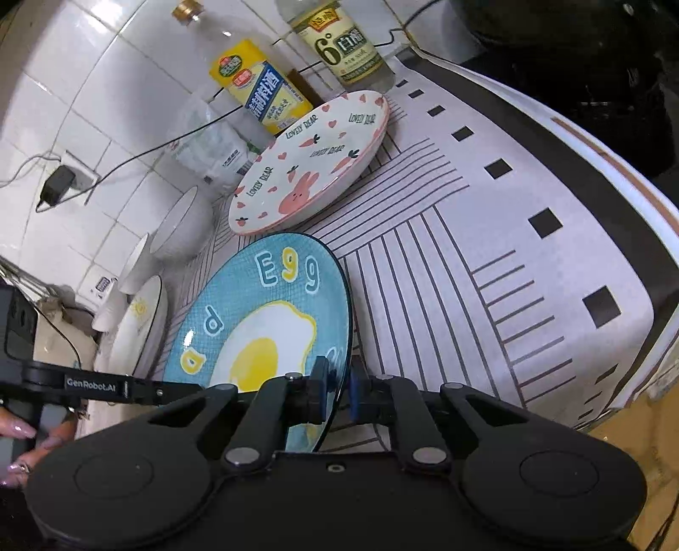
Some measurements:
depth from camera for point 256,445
6.0 centimetres
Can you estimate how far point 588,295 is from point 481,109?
17.3 centimetres
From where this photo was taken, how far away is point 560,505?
3.4 centimetres
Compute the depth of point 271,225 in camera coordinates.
24.4 centimetres
